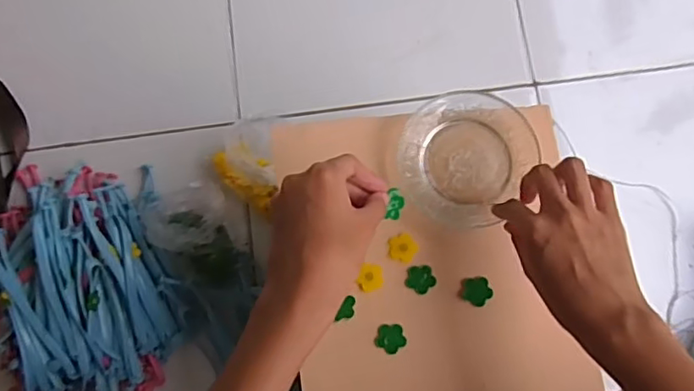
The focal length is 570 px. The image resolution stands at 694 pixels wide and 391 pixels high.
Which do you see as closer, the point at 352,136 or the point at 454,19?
the point at 352,136

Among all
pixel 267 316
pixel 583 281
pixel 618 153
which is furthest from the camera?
pixel 618 153

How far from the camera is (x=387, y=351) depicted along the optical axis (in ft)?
1.511

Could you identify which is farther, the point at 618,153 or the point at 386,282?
the point at 618,153

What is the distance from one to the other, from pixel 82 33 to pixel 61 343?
0.417 m

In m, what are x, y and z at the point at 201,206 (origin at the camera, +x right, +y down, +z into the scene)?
(-0.172, 0.012, 0.679)

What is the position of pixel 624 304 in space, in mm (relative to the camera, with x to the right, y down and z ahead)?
(171, 67, 353)

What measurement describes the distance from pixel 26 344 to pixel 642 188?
0.750 metres

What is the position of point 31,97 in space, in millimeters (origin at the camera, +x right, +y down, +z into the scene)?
(-414, -128, 754)

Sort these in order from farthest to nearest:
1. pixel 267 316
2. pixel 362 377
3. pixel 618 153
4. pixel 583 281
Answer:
pixel 618 153, pixel 362 377, pixel 583 281, pixel 267 316

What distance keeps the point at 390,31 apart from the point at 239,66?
21.2 cm

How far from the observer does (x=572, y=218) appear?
1.249 ft

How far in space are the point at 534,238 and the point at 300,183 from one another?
0.532 ft

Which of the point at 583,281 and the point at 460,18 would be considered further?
the point at 460,18

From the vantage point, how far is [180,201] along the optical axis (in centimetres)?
69.3

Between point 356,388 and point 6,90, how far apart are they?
0.612 meters

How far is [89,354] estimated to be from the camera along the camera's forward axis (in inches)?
24.62

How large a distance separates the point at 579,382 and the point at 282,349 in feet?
0.849

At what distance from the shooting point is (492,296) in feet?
1.522

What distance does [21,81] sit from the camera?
2.478ft

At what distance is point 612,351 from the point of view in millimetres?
347

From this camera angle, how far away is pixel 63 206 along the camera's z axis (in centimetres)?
62.6

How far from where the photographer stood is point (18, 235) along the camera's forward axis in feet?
2.176
